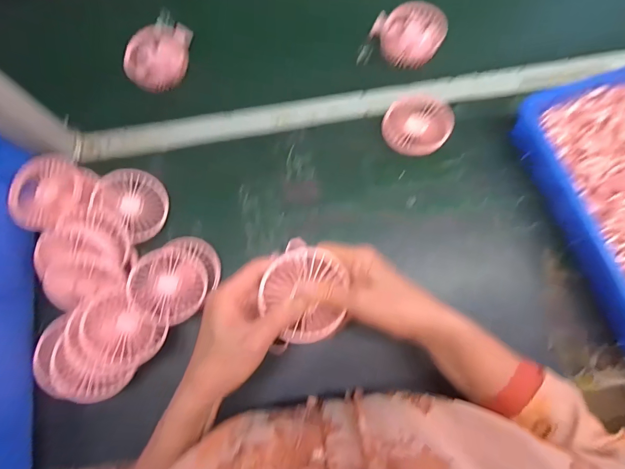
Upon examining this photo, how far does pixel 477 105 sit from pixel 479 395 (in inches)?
14.55

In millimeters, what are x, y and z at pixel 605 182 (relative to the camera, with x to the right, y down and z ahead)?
(344, -61, 401)

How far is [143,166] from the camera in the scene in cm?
46.3

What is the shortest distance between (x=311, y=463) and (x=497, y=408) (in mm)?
170

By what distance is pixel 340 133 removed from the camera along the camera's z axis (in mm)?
475

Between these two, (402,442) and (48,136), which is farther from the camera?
(48,136)

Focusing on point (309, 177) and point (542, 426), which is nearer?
point (542, 426)

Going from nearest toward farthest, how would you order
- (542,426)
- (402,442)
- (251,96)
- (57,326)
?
(402,442)
(542,426)
(57,326)
(251,96)

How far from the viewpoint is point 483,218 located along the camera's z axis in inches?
17.65

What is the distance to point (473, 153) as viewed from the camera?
1.523 feet

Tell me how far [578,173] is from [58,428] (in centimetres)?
69.8

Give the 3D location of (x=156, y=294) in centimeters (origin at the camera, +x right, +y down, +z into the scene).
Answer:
(-18.1, 7.0, 39.7)

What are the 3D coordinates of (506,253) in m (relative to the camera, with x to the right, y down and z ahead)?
(0.248, 0.024, 0.438)

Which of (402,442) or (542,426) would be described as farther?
(542,426)

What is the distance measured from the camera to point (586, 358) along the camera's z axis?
1.320 ft

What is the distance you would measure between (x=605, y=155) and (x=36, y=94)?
36.87 inches

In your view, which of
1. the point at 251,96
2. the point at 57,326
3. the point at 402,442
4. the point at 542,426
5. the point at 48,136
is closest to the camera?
the point at 402,442

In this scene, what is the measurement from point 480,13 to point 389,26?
1.706ft

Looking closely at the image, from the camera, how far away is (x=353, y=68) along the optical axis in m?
0.953

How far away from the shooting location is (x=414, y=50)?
20.64 inches

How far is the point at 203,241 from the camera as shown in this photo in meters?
0.452

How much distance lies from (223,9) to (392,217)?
739 millimetres

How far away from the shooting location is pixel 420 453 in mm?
236
